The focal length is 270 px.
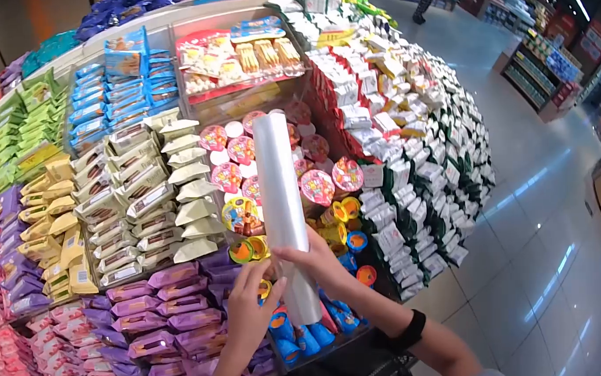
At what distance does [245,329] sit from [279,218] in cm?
15.8

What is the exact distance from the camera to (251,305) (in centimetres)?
32.0

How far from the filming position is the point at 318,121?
2.283 ft

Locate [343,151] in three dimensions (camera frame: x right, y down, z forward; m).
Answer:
(0.097, -0.084, 0.614)

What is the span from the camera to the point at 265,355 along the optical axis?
0.514 meters

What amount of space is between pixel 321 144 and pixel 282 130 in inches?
11.34

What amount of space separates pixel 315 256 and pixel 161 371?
17.75 inches

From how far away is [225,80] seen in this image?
53.9 centimetres

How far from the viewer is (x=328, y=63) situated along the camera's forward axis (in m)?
0.603

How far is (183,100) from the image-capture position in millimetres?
518

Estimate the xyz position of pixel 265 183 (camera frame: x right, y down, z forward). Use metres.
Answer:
(-0.048, -0.006, 0.374)

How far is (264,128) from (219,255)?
0.267 meters

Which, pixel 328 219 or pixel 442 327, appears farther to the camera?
pixel 328 219

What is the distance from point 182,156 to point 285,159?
0.219m

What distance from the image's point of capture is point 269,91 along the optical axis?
0.645m

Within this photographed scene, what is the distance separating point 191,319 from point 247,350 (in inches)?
7.81

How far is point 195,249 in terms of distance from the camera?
1.395ft

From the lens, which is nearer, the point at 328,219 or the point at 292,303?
the point at 292,303

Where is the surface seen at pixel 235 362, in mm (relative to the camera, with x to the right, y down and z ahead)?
(-89, 226, 294)

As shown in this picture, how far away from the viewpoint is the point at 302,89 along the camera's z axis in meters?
0.684
